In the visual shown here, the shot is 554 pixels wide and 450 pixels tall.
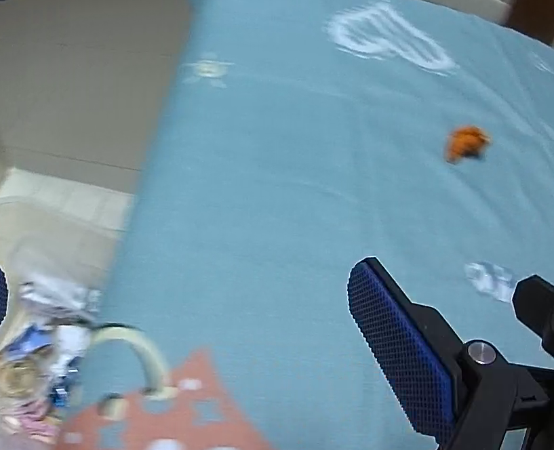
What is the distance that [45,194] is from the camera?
0.596 metres

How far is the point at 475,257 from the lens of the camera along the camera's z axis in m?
0.305

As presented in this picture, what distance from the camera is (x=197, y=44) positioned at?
38.0 centimetres

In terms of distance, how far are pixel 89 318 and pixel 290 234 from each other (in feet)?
0.991

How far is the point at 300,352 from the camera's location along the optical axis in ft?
0.796

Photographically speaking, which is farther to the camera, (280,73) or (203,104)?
(280,73)

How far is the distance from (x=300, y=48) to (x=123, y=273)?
28.6 centimetres

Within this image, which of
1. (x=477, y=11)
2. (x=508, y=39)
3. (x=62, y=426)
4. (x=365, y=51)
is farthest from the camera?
(x=477, y=11)

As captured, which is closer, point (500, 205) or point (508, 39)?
point (500, 205)

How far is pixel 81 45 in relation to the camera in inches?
57.73

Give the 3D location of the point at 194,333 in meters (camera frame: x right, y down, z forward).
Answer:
(-0.045, 0.064, 0.235)

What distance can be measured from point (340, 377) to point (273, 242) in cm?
9.8

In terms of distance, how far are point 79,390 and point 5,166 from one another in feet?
1.730

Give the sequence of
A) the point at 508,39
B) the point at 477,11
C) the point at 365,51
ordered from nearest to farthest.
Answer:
the point at 365,51, the point at 508,39, the point at 477,11

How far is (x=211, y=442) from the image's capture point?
0.204 m

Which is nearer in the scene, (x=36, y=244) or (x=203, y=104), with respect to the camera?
(x=203, y=104)

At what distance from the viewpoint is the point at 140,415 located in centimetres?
20.3

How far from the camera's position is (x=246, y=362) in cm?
23.2

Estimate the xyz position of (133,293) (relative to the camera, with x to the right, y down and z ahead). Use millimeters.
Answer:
(-84, 43, 240)

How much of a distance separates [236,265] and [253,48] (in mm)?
233

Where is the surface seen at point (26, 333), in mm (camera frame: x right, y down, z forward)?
(-307, 153, 456)

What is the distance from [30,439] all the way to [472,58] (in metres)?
0.706

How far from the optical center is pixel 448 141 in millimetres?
369
